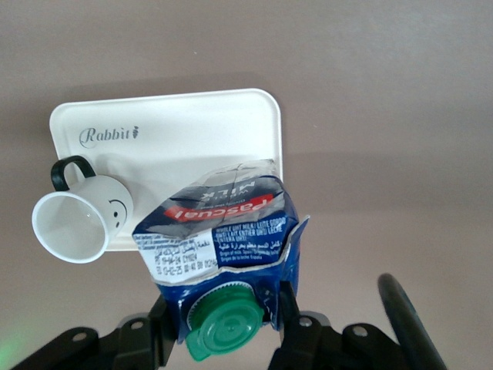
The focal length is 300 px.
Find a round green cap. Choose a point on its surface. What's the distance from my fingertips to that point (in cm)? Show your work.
Where the fingertips would meet: at (228, 294), depth ≈ 16.4 cm
Round green cap: at (226, 327), depth ≈ 12.8 cm
Forward = object depth − fingertip depth = 12.8 − 16.4 = -3.6 cm
Right of the fingertips ≈ 0.1 cm
Down from the fingertips ≈ 0.1 cm
Total distance = √(forward² + right² + down²) = √((-3.6)² + 0.1² + 0.1²) = 3.6 cm
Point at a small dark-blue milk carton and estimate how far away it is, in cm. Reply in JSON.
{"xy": [223, 240], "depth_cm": 12.3}
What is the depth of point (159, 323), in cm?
11.9
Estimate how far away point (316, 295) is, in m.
0.470
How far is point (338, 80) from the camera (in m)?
0.363
